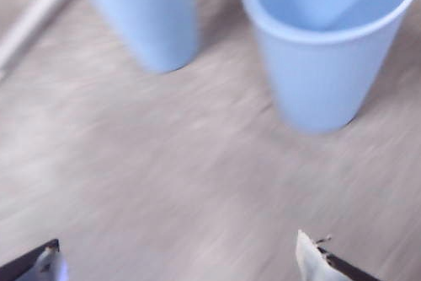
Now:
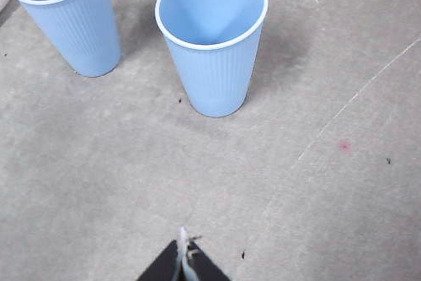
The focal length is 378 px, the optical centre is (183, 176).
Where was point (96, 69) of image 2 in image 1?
[166, 64]
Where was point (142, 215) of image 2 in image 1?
[206, 252]
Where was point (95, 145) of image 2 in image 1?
[157, 155]
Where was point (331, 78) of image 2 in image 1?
out of view
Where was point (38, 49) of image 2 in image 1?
[105, 37]
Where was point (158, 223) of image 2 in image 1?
[226, 266]
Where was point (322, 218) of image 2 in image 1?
out of view
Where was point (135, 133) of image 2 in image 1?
[207, 145]
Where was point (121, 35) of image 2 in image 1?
[201, 24]
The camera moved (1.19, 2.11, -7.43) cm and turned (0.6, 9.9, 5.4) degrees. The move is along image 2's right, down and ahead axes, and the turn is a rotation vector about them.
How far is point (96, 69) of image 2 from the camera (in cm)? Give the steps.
Match in image 1: (166, 64)
Lens distortion: small
With the camera's turn undone = (166, 64) rotated by (-0.6, -9.9, -5.4) degrees = (89, 71)
Parallax in x = 89 - 96 = -7 px, too small to triangulate
Depth ~ 39.5 cm
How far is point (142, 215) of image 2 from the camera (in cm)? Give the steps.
Match in image 1: (206, 252)
Lens distortion: small
With the camera's turn undone = (206, 252) rotated by (-0.6, -9.9, -5.4) degrees = (148, 257)
Parallax in y = 257 - 215 = 42 px
Pixels from centre = 257 - 176 = 81 px
Depth = (focal length * move down - pixels from centre * move ahead) / parallax = (378 * 2.11 - 81 * (-7.43)) / 42 = (797.58 - (-601.83)) / 42 = 1399.41 / 42 = 33.3 cm
